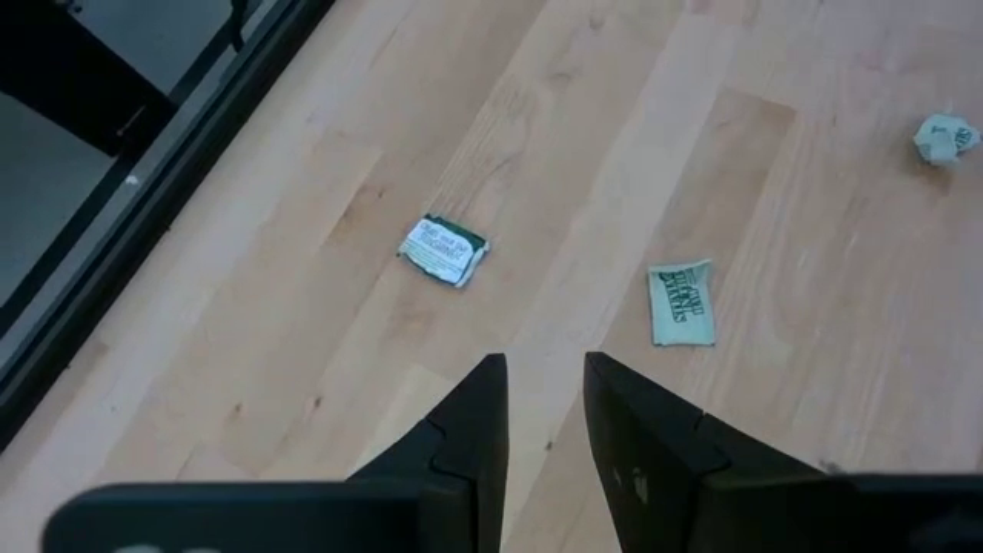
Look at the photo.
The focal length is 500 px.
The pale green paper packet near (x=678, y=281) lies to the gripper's right.
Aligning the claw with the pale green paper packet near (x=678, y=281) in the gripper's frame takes 10 centimeters right and 4 centimeters down.
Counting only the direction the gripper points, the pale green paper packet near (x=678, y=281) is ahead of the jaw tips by 18 centimeters.
